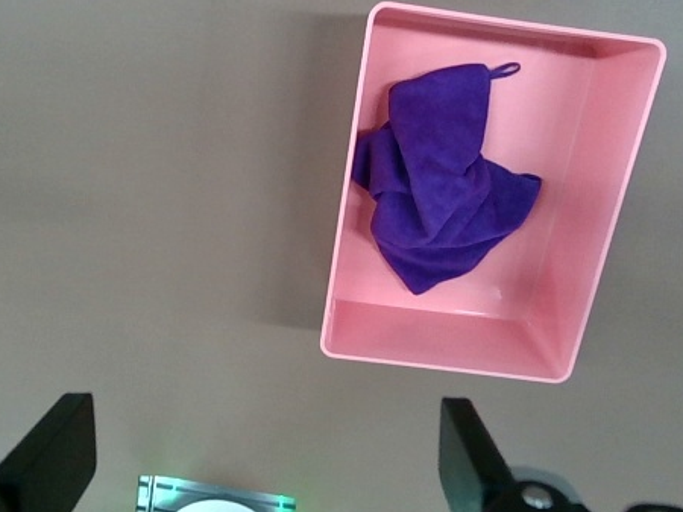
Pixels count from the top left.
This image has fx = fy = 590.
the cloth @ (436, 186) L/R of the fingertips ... right
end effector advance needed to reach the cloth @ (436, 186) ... 38.4 cm
